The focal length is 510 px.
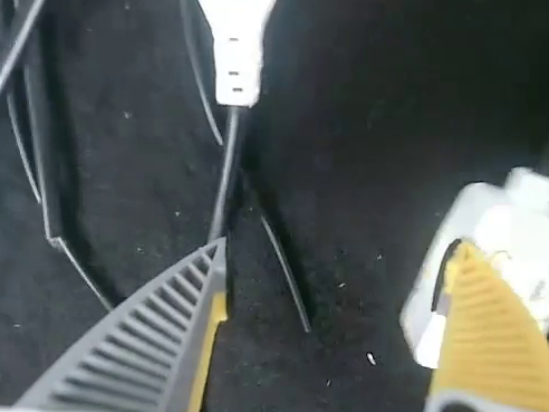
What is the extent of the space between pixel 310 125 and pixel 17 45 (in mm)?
73

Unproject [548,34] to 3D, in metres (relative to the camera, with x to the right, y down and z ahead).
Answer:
(0.068, -0.042, 0.123)

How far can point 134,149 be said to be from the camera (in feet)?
0.44

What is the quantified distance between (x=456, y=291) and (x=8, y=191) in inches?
4.58

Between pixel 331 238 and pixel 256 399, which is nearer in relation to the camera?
pixel 331 238

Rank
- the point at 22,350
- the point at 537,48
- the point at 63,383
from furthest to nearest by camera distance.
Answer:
the point at 22,350
the point at 537,48
the point at 63,383

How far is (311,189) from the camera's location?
138 mm

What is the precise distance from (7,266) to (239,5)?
0.10 m

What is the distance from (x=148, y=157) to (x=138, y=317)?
5.1cm

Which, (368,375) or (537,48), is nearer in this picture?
(537,48)

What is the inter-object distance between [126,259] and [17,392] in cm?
6.0

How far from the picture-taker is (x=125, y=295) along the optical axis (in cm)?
15.0

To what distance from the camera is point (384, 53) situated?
4.93 inches

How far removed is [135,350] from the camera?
0.09 meters

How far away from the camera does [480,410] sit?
0.07 meters

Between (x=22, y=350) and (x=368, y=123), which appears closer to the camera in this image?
(x=368, y=123)

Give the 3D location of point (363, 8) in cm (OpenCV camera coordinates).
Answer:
(2.2, -4.8, 12.2)

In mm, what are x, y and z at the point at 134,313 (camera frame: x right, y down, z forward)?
(-27, 20, 99)

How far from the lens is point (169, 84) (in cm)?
12.8

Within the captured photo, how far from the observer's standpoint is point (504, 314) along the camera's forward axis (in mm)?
100

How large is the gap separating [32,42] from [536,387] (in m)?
0.13

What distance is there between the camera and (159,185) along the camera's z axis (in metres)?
0.14

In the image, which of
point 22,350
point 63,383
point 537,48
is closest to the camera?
point 63,383
